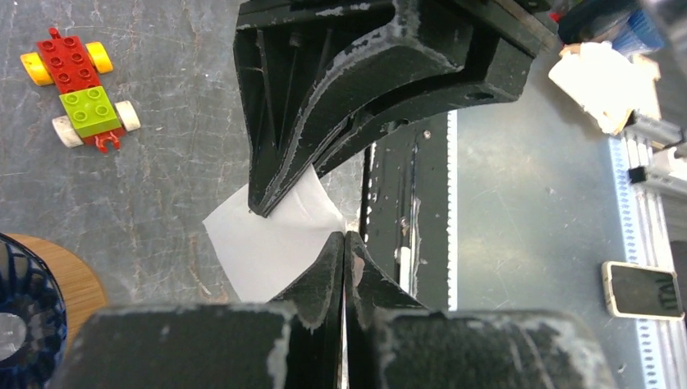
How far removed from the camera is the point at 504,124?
53.8 cm

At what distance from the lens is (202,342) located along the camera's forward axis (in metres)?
0.032

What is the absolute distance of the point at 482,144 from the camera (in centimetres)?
51.2

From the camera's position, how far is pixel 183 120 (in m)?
0.367

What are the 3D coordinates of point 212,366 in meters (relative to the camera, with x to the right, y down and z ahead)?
(-0.011, 0.015, 0.031)

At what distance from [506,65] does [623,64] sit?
0.711m

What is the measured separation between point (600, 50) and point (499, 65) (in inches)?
26.46

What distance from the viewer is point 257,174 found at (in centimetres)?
16.0

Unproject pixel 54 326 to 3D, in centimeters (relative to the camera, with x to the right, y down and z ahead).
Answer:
(-11.8, 5.4, 14.6)

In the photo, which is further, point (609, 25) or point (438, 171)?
point (609, 25)

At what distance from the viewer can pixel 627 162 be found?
0.634 m

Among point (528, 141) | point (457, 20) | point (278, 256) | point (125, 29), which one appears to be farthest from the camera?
point (528, 141)

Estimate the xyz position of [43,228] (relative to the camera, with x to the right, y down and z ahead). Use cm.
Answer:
(-25.5, 2.9, 30.2)

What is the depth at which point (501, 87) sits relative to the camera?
0.094m

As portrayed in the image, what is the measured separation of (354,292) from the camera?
85mm

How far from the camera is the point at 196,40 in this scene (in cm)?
39.4

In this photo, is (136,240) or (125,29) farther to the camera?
(125,29)

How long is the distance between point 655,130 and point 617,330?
397mm

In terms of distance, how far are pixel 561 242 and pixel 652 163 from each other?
0.315m

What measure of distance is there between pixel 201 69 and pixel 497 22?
0.372 meters

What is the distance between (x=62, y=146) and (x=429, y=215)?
38.9 centimetres

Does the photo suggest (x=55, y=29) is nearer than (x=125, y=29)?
Yes

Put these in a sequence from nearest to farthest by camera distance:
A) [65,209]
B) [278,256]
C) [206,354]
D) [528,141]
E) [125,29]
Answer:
[206,354] → [278,256] → [65,209] → [125,29] → [528,141]
